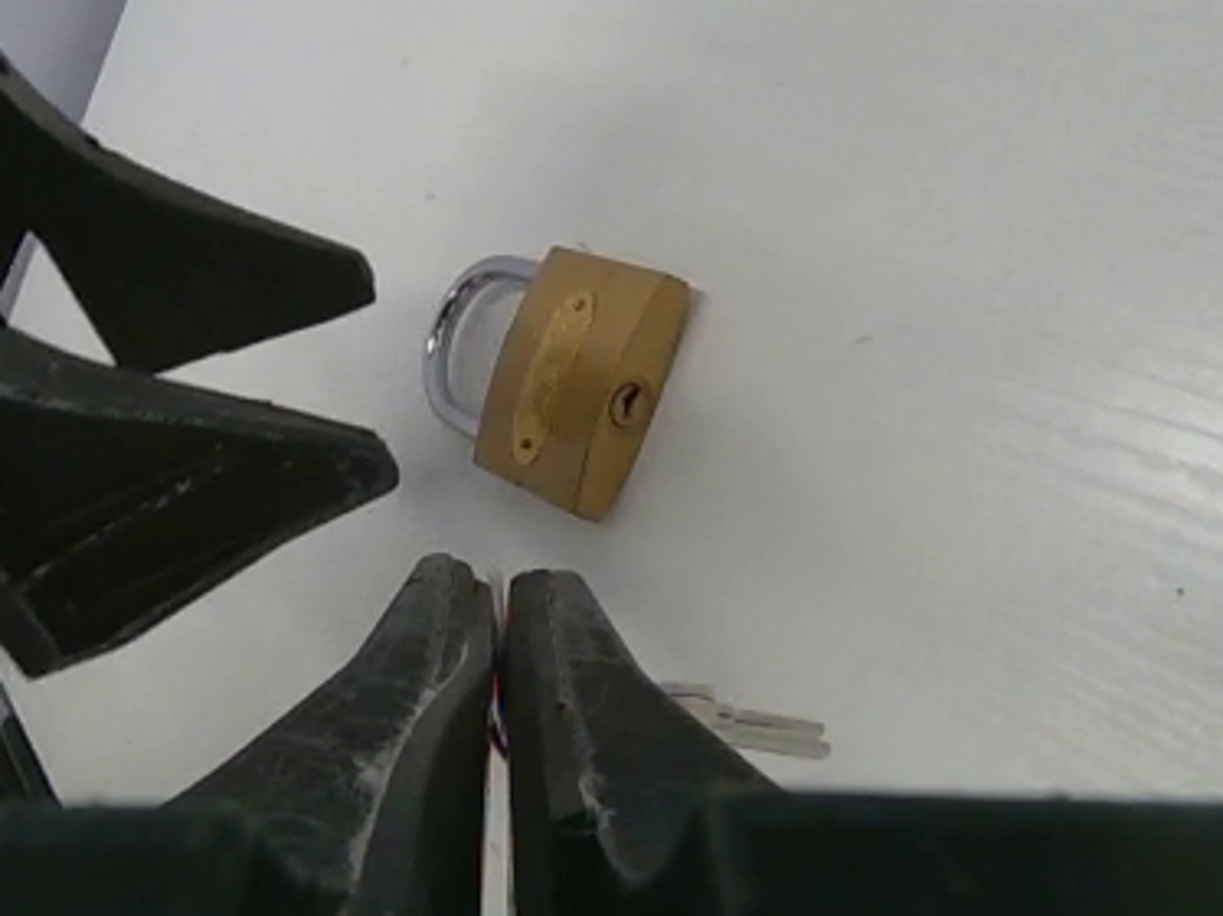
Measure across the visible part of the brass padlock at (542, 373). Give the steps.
Real size: about 6.5 cm
Endpoints: (504, 478), (586, 253)
Size in pixels = sqrt((586 - 504)^2 + (478 - 253)^2) = 239 px
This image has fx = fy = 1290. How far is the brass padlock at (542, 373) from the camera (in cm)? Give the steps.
Depth = focal length * real size / size in pixels = 1290 * 6.5 / 239 = 35.1 cm
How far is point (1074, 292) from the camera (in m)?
0.26
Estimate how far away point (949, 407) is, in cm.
27.1
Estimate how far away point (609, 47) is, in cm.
39.2
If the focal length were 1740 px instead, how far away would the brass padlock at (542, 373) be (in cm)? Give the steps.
Depth = focal length * real size / size in pixels = 1740 * 6.5 / 239 = 47.3 cm
